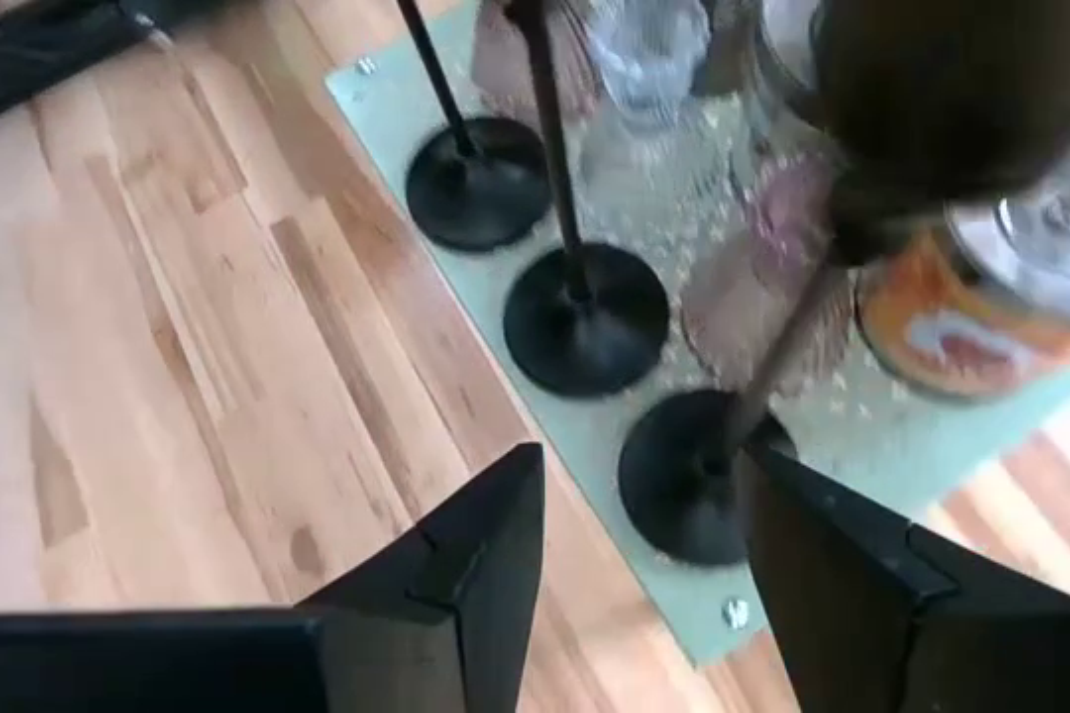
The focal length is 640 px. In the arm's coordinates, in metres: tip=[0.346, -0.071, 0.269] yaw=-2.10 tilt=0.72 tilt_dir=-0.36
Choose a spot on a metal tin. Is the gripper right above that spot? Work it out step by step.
Metal tin: pixel (1039, 274)
Where the gripper would land: (676, 534)
Gap right in the picture ≈ 0.100 m
Gap up in the picture ≈ 0.060 m
Picture right, in the arm's axes = (cos(yaw), sin(yaw)) = (cos(-2.10), sin(-2.10)) = (-0.505, -0.863)
Picture up, in the arm's axes = (-sin(yaw), cos(yaw)) = (0.863, -0.505)
Move = gap right * picture right + gap up * picture up = 0.100 * (-0.505, -0.863) + 0.060 * (0.863, -0.505) = (0.001, -0.117) m
New position = tip + move = (0.346, -0.071) + (0.001, -0.117) = (0.347, -0.188) m
Distance to move = sqrt(0.001^2 + (-0.117)^2) = 0.117 m
Lined up (within 0.02 m)? 0.117 >= 0.02, so no
